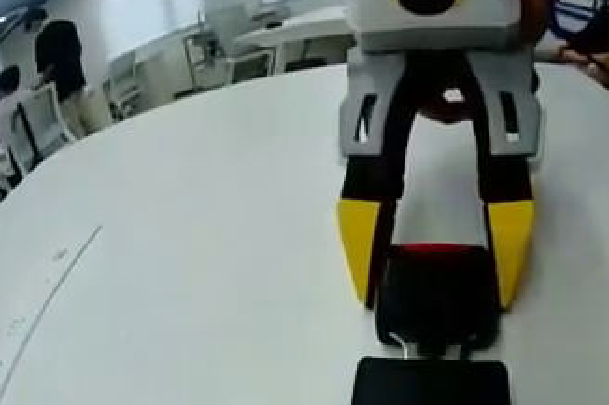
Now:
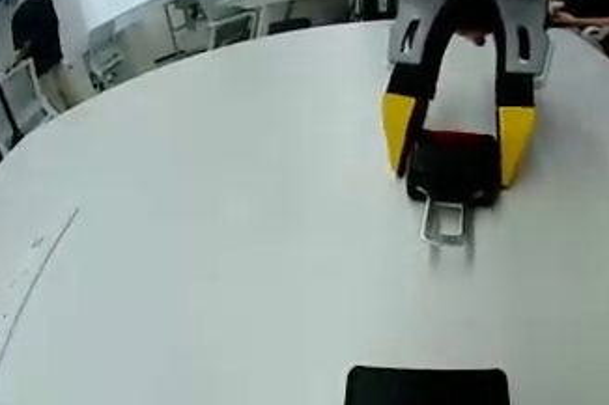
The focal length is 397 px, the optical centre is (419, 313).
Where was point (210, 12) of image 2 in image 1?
[228, 48]
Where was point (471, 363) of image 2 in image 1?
hidden
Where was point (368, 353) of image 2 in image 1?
hidden
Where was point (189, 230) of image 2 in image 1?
[206, 252]
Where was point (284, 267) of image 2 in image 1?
[297, 286]
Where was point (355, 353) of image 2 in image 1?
hidden
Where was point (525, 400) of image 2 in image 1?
out of view
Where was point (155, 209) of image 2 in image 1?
[174, 233]
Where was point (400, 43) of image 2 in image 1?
moved
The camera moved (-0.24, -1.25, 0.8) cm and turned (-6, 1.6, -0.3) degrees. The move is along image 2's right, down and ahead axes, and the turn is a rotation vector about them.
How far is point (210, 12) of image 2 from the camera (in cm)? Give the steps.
In image 1: (228, 48)
Lens distortion: too large to triangulate
Depth ≈ 140.4 cm
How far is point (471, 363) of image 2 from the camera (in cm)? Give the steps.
In image 1: hidden, so can't triangulate
Depth ≈ 15.5 cm
